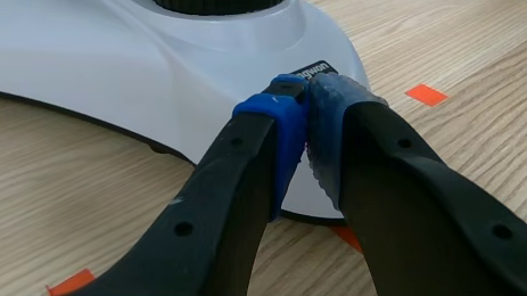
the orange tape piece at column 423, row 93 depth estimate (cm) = 27.6
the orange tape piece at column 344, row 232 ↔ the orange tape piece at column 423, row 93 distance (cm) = 12.9
